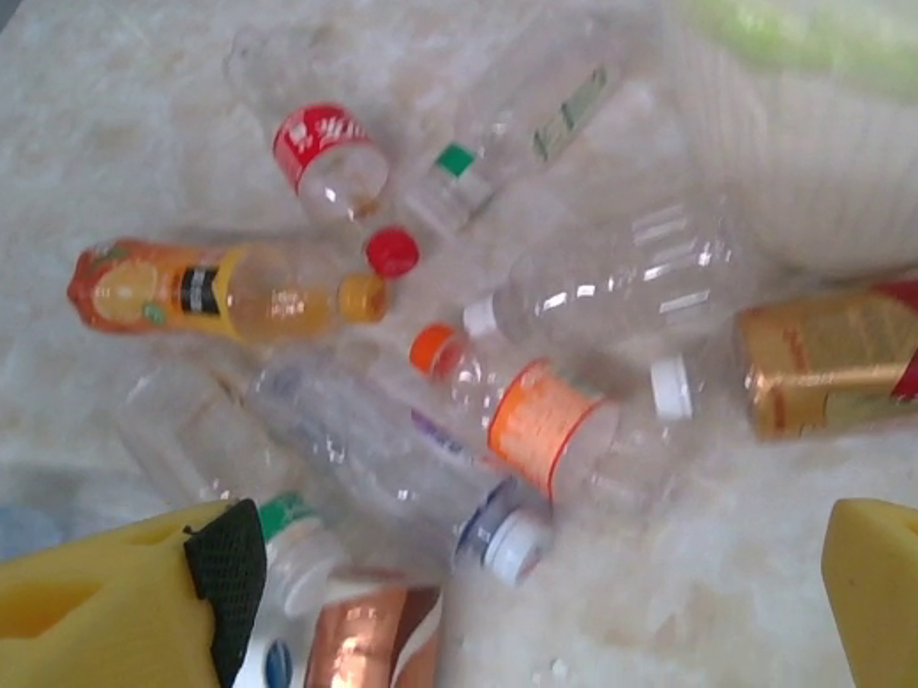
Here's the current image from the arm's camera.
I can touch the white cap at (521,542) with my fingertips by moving 8 mm to the left, 179 mm down and 165 mm forward.
